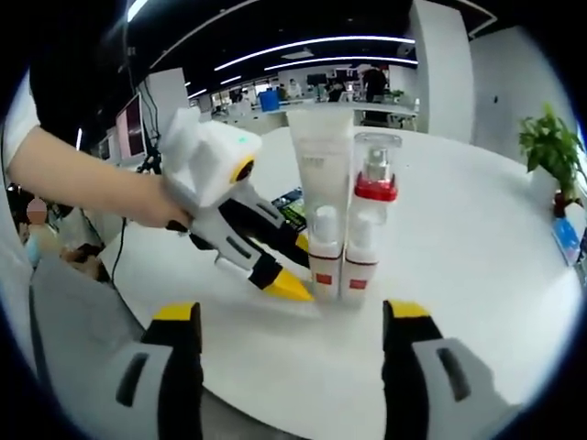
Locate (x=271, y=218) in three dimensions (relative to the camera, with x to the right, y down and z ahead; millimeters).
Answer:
(-22, 0, 202)

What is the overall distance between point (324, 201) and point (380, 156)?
0.231 ft

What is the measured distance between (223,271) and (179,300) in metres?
0.082

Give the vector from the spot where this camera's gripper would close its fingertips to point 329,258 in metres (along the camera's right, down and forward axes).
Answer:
(0.020, -0.022, 0.027)

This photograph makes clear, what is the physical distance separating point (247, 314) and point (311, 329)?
0.077m

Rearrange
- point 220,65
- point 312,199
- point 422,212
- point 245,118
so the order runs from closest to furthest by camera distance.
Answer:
point 312,199 → point 422,212 → point 245,118 → point 220,65

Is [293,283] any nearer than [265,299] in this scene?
Yes

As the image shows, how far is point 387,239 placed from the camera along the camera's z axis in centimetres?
26.4

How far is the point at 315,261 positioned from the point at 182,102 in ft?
15.584

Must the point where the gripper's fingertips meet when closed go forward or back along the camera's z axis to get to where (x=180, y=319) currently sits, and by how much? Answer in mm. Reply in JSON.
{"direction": "back", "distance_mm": 51}

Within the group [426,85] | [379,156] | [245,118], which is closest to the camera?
[379,156]

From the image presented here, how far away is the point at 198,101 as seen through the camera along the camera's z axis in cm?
443.3

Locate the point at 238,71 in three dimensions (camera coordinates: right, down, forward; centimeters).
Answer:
(-151.5, -418.1, 409.9)

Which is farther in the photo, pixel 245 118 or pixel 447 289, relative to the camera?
pixel 245 118

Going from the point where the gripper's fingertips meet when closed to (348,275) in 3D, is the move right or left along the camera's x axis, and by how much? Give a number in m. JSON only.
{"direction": "right", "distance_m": 0.038}

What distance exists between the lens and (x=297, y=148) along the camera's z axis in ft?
0.545

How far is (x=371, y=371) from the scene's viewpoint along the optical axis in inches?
5.02

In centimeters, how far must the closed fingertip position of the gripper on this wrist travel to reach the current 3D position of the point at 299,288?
4.4

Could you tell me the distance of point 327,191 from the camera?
17.5 cm

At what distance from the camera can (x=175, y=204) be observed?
148 millimetres

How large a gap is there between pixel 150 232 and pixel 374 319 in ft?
1.587

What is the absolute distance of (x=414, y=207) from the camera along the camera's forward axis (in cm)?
31.3

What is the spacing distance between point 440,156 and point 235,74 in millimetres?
5740

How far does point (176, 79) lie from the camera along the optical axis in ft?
9.722

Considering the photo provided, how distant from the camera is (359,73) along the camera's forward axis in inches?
130.60

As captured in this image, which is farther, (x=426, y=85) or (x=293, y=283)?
(x=426, y=85)

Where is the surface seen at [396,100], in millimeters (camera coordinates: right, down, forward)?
(1989, -2254, 2744)
